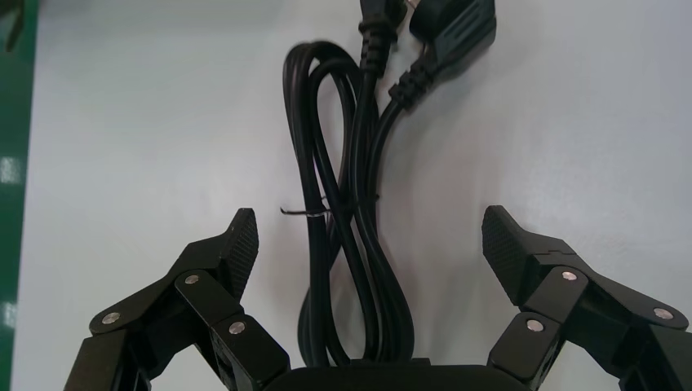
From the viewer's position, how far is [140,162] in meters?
0.268

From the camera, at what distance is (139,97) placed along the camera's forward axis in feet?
0.880

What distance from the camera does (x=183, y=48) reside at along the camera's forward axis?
0.261 metres

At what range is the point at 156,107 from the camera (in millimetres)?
265

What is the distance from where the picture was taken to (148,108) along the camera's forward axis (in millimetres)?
267

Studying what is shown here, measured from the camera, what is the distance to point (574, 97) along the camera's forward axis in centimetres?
19.3

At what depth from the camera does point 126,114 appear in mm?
270
